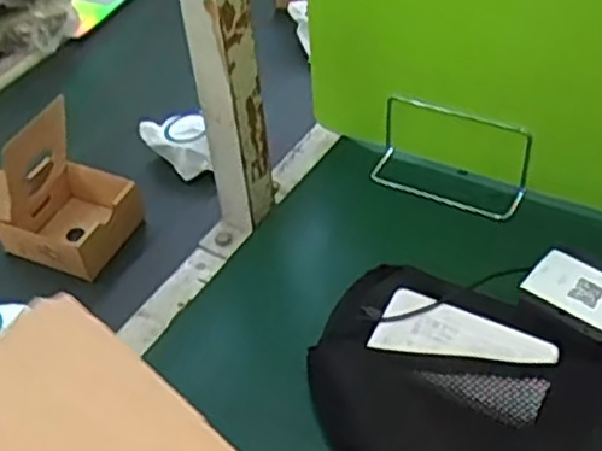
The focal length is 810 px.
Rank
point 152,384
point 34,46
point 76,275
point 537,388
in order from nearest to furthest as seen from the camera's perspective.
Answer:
point 152,384, point 537,388, point 76,275, point 34,46

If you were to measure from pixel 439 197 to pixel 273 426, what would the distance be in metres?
0.302

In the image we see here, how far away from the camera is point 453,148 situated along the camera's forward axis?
0.820 meters

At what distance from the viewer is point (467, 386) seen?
0.623 meters

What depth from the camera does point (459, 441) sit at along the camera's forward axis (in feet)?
2.003

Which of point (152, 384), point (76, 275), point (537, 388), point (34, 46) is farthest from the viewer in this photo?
point (34, 46)

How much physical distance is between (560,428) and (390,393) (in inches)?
5.03

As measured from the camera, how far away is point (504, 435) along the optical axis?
61.2 centimetres

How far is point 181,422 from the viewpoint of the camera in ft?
1.354

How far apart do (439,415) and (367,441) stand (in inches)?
2.37

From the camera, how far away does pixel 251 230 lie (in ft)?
2.646

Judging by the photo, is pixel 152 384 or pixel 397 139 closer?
pixel 152 384

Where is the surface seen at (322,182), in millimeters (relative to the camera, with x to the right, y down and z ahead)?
(23, -46, 870)

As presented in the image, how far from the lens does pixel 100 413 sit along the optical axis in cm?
43.3

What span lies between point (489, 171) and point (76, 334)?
48.3 cm

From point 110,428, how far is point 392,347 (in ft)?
0.937

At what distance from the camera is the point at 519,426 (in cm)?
61.4

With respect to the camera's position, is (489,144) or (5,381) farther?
(489,144)

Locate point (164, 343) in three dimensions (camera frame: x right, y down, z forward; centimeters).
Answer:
(-12.0, 10.4, 71.3)

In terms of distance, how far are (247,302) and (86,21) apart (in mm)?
632

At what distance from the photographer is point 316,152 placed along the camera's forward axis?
88.4 cm

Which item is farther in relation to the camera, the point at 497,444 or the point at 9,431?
the point at 497,444

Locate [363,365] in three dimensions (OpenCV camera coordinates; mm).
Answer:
(50, 111, 644)
